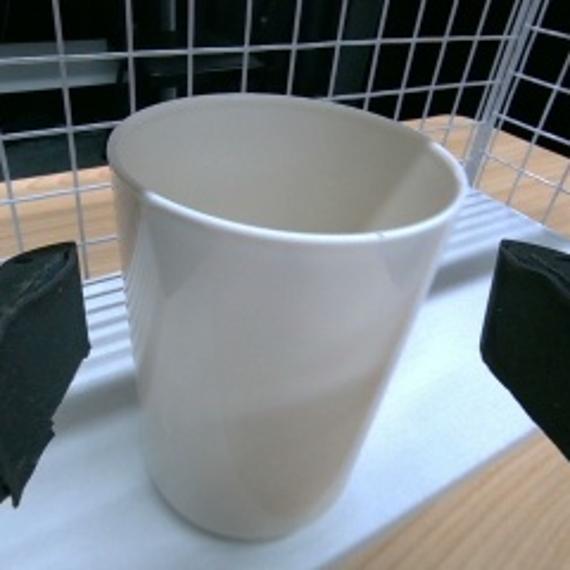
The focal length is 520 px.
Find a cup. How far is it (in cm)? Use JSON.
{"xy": [288, 198], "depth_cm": 14.8}
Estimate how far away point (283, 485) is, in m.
0.13
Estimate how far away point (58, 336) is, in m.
0.09
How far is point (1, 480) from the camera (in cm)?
7.2
